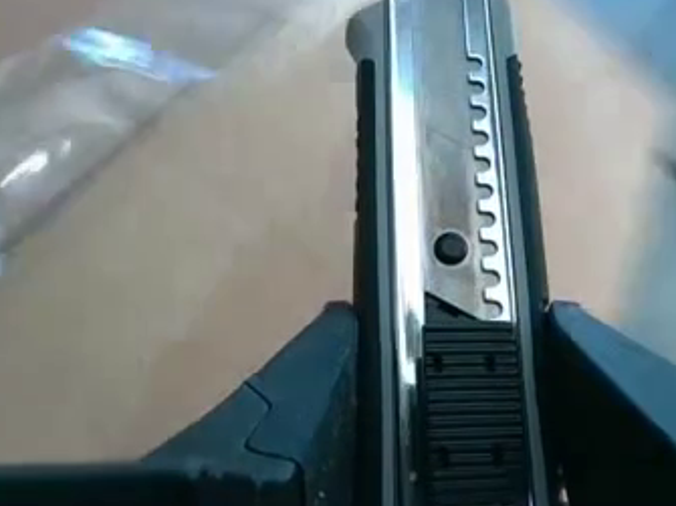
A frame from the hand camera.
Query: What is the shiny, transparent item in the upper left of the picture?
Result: Clear plastic packaging
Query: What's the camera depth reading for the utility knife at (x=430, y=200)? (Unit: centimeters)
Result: In camera coordinates, the utility knife at (x=430, y=200) has a depth of 10.2 centimetres.
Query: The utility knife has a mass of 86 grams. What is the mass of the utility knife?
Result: 86 grams
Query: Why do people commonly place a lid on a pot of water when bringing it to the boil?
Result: A lid traps heat and steam, so the water boils sooner.
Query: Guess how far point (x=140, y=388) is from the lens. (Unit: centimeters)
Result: The camera depth at point (x=140, y=388) is 32.6 centimetres.
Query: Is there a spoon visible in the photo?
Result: No, there is no spoon visible in the photo.
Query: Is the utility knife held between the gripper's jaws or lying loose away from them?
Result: The utility knife is held between the gripper's jaws.
